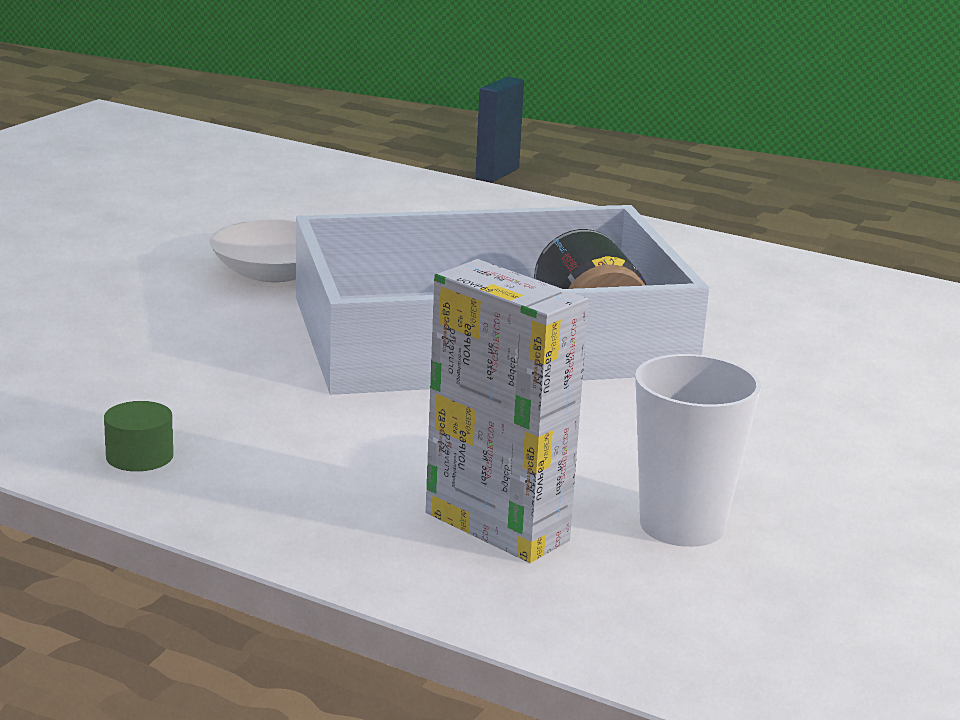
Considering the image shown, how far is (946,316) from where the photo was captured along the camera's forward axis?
149.2cm

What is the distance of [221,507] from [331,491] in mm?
76

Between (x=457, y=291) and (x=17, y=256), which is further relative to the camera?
(x=17, y=256)

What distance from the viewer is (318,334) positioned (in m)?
1.332

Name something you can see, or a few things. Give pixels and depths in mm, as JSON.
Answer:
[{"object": "cup", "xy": [691, 444], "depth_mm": 1060}, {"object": "box", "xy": [505, 407], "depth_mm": 1045}]

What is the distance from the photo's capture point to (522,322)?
3.331 feet

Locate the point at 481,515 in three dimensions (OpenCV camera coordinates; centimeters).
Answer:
(0.1, 10.1, 108.8)

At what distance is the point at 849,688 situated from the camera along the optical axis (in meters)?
0.961

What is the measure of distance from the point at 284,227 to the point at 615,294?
0.385 meters

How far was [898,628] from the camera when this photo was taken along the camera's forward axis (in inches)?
40.20

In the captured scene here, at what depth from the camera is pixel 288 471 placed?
1.169 metres

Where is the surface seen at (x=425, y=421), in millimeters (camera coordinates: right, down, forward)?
(-41, 46, 1251)

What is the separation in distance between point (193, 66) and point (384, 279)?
3543 millimetres

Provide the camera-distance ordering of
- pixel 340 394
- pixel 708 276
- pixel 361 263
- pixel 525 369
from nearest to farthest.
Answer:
pixel 525 369
pixel 340 394
pixel 361 263
pixel 708 276

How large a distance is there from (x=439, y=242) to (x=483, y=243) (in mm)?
40

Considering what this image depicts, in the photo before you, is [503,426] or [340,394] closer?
[503,426]

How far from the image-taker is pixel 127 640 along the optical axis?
218.9 cm

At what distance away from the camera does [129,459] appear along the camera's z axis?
1155mm
